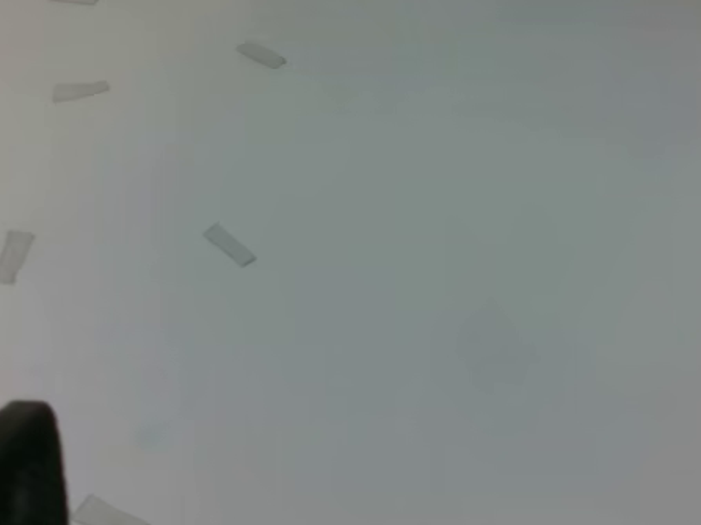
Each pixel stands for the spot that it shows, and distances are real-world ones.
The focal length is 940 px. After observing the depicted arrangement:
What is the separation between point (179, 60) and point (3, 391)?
217 mm

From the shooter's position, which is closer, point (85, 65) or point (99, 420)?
point (99, 420)

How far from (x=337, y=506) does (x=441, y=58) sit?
10.75 inches

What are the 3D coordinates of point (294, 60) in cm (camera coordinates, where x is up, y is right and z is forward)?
(11.2, -3.1, 52.3)

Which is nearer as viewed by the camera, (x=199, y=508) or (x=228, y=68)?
(x=199, y=508)

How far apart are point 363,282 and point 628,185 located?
0.142m

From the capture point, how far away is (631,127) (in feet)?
1.587

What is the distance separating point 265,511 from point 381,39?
0.290 metres

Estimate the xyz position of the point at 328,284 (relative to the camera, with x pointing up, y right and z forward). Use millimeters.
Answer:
(-10, -10, 417)

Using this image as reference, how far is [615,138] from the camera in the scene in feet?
1.567

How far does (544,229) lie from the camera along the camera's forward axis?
1.425 ft

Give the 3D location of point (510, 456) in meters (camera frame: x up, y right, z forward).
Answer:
(-0.074, 0.061, 0.361)

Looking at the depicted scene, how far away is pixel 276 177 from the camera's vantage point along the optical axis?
46.1 cm

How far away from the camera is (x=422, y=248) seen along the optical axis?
42.9 cm

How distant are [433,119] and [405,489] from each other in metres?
0.208

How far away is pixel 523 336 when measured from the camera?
39.7cm

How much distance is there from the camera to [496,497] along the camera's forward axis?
0.351m

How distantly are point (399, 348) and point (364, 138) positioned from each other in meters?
0.130

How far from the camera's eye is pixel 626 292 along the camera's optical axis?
0.409m

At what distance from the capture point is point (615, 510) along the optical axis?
0.346 m

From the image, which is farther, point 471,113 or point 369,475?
point 471,113
